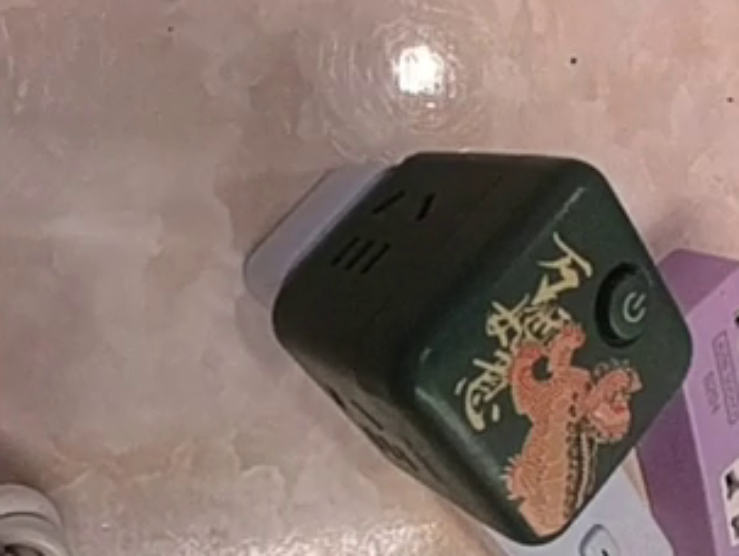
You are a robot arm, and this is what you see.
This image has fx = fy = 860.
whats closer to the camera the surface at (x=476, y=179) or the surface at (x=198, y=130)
surface at (x=476, y=179)
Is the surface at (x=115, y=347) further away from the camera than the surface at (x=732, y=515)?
no
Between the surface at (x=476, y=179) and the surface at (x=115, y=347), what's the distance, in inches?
3.7
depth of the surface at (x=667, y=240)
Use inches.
11.1
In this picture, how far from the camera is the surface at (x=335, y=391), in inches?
6.7
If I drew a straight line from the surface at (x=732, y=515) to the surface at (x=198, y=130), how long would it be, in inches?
8.5
